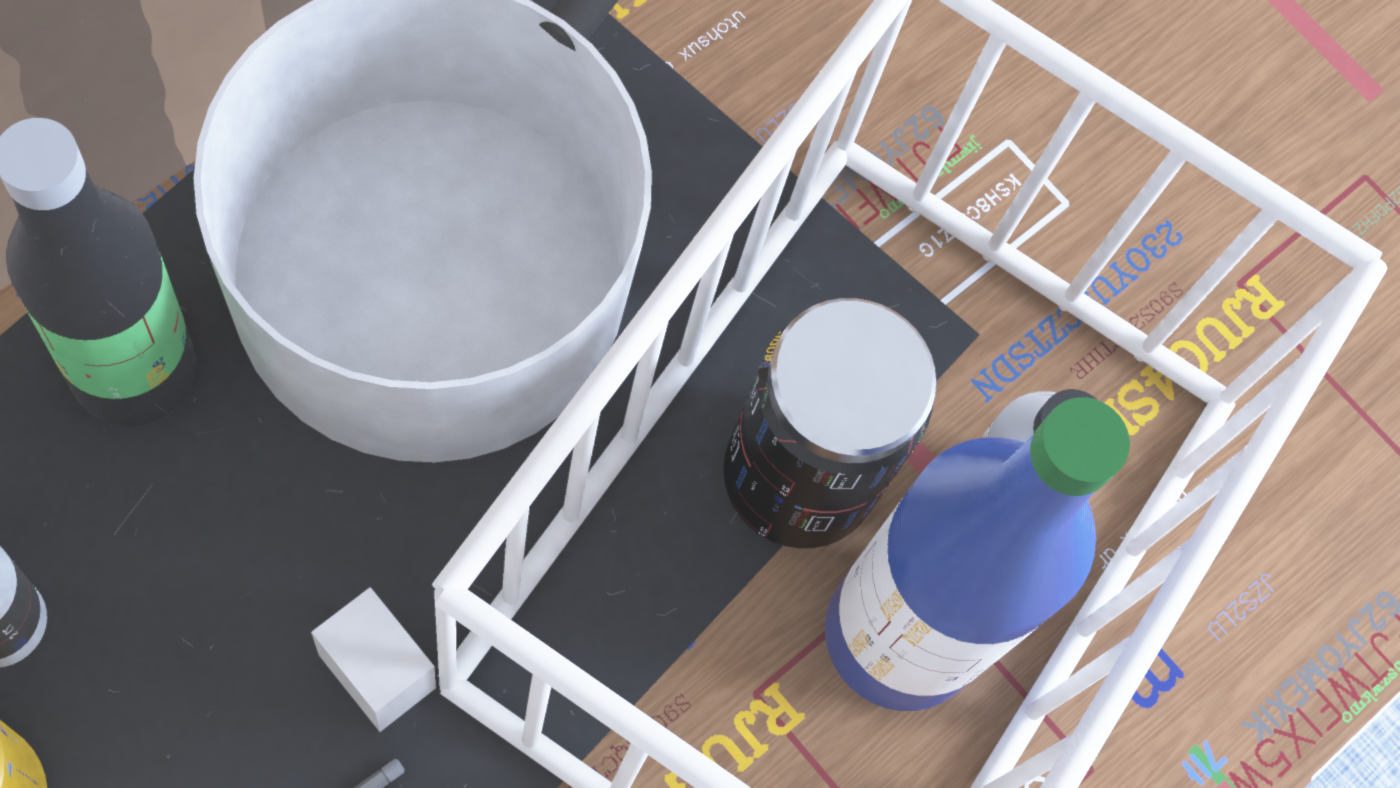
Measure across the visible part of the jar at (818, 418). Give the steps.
Real size ≈ 7.2 cm
Endpoints: (752, 385), (904, 461)
Apparent size = sqrt((904 - 752)^2 + (461 - 385)^2) = 170 px
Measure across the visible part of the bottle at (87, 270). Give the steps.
Real size ≈ 5.9 cm
Endpoints: (24, 305), (153, 235)
Apparent size = sqrt((153 - 24)^2 + (305 - 235)^2) = 147 px
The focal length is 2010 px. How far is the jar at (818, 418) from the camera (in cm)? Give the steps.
Distance from the camera = focal length * real size / apparent size = 2010 * 7.2 / 170 = 85.1 cm
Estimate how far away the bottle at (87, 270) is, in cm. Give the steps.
Distance from the camera = focal length * real size / apparent size = 2010 * 5.9 / 147 = 80.7 cm
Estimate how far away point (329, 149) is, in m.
1.004
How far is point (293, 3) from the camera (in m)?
1.472
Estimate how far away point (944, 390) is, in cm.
100.3
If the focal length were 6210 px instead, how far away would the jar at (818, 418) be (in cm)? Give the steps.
Distance from the camera = focal length * real size / apparent size = 6210 * 7.2 / 170 = 263.0 cm
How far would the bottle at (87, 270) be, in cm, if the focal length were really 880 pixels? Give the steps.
Distance from the camera = focal length * real size / apparent size = 880 * 5.9 / 147 = 35.3 cm
